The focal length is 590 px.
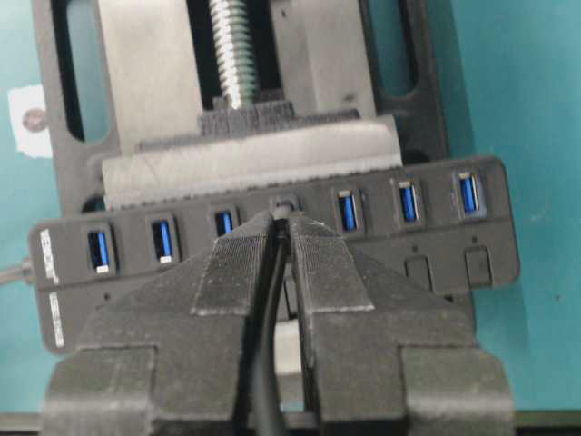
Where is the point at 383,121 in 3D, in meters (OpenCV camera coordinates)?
(0.033, -0.035, 0.201)

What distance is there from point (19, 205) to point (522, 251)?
217 mm

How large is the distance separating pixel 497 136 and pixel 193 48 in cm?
13.4

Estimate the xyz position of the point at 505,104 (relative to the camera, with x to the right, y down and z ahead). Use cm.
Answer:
(9.5, -5.2, 25.7)

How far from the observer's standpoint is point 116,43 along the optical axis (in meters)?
0.22

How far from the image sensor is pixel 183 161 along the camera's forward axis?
19.8 centimetres

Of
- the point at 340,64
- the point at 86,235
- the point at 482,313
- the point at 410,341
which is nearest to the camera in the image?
the point at 410,341

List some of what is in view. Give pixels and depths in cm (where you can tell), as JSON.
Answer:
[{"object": "fixed hub", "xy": [436, 238], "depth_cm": 20.0}, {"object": "USB", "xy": [282, 209]}]

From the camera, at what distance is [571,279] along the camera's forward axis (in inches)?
10.14

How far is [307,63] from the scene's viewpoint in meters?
0.23

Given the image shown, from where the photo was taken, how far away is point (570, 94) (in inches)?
10.17

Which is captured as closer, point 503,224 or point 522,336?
point 503,224

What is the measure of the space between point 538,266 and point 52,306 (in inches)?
7.79

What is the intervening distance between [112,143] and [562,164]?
19.3 cm

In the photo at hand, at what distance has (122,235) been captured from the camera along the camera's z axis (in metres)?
0.20

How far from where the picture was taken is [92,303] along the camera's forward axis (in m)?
0.20

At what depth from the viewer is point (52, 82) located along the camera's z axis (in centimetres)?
24.3

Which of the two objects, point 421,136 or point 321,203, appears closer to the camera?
point 321,203
